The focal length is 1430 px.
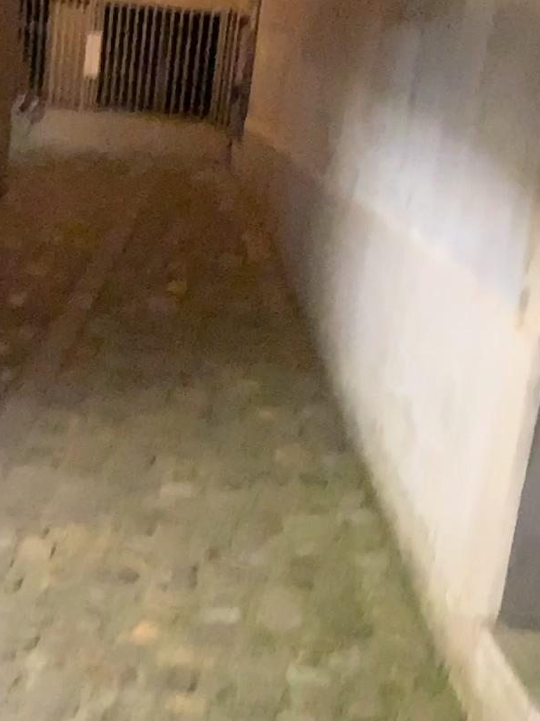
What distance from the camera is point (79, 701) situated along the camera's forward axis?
7.65 ft

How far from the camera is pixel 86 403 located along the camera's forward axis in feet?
12.4

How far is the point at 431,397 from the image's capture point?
287 cm

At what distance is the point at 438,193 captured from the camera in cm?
304

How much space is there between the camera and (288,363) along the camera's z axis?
4350 mm

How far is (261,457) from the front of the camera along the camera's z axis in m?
3.55

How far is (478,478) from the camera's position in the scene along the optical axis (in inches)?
98.6

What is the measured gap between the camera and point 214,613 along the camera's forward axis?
2702mm

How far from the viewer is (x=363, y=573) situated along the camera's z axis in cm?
297
